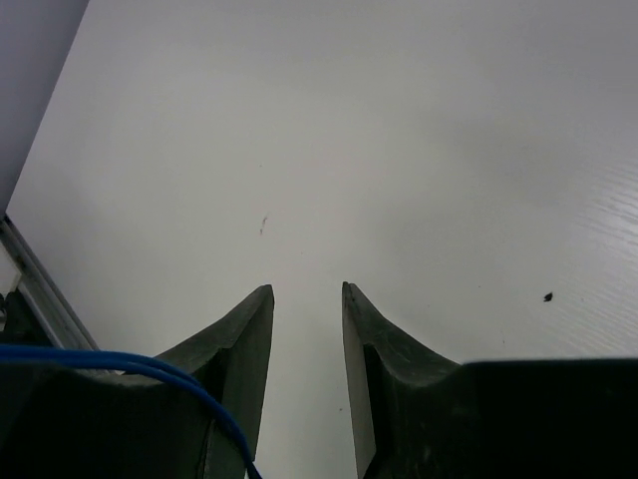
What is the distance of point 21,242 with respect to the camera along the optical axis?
0.492 metres

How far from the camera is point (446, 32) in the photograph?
0.226m

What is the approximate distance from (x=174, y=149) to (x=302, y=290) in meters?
0.189

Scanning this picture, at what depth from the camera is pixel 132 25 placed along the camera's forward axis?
42.4 cm

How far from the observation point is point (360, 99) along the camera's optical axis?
0.250m

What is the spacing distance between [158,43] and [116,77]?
0.234ft

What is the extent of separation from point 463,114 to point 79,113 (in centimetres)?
44.4

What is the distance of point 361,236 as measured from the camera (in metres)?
0.235

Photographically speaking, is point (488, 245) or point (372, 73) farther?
point (372, 73)

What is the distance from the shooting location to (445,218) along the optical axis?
0.210 meters

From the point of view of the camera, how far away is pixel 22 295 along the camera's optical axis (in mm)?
459

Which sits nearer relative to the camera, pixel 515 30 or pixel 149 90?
pixel 515 30

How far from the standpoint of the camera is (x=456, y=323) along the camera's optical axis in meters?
0.199

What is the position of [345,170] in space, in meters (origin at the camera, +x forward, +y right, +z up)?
(0.249, 0.015, 0.045)

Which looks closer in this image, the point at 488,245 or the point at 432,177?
the point at 488,245

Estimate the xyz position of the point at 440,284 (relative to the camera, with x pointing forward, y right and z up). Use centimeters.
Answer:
(20.6, 6.2, -2.2)

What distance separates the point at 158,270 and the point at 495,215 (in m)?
0.267
